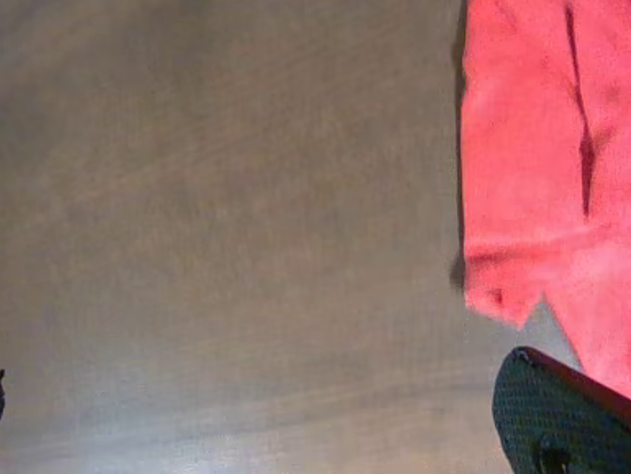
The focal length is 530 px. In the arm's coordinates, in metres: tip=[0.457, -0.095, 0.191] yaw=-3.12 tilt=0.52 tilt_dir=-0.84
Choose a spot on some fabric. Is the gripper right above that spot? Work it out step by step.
Fabric: pixel (618, 135)
Going straight down, the gripper lands at: (381, 227)
Offset right in the image ≈ 0.103 m
Offset up in the image ≈ 0.047 m
Image right, in the arm's axes = (cos(yaw), sin(yaw)) = (cos(-3.12), sin(-3.12)) = (-1.000, -0.022)
Image up, in the arm's axes = (-sin(yaw), cos(yaw)) = (0.022, -1.000)
Move = offset right × image right + offset up × image up = 0.103 × (-1.000, -0.022) + 0.047 × (0.022, -1.000) = (-0.102, -0.049) m
New position = tip + move = (0.457, -0.095) + (-0.102, -0.049) = (0.355, -0.144) m
Distance to move = √((-0.102)² + (-0.049)²) = 0.113 m
Lined up (within 0.02 m)? 0.113 ≥ 0.02, so no
